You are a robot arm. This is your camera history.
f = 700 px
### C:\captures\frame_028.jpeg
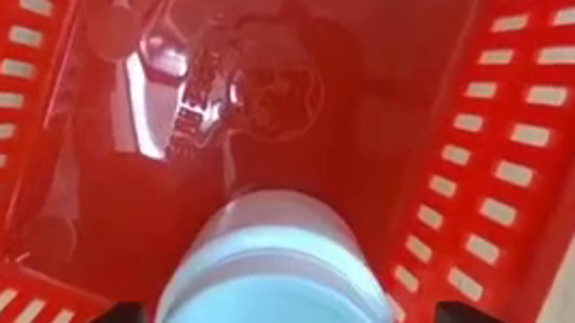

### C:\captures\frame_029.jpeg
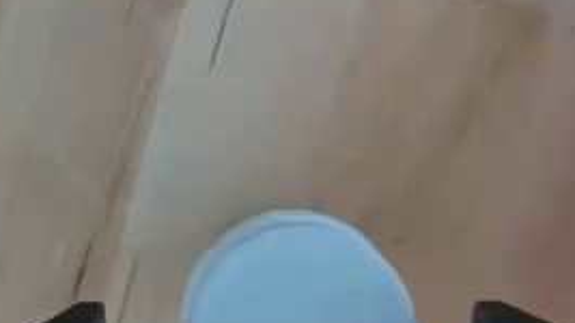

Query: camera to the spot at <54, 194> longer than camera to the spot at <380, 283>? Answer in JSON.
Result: {"estimate": true}
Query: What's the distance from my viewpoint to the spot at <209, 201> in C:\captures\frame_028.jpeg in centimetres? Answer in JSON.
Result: {"estimate_cm": 16}
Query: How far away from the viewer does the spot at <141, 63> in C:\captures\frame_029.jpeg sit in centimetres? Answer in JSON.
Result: {"estimate_cm": 18}
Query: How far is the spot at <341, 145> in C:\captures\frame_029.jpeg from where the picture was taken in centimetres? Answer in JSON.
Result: {"estimate_cm": 18}
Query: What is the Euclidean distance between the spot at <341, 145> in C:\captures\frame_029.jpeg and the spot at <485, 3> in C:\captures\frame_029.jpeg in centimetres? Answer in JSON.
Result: {"estimate_cm": 5}
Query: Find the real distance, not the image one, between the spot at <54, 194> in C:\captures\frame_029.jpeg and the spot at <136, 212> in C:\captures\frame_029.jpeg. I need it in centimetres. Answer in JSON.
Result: {"estimate_cm": 2}
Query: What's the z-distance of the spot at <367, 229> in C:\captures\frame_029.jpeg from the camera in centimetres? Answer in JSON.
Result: {"estimate_cm": 18}
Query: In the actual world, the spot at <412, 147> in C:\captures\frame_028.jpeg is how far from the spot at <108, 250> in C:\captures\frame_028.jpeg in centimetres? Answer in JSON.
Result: {"estimate_cm": 7}
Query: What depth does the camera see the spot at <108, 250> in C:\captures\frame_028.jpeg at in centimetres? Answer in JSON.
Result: {"estimate_cm": 16}
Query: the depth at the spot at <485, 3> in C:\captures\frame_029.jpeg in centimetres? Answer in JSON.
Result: {"estimate_cm": 18}
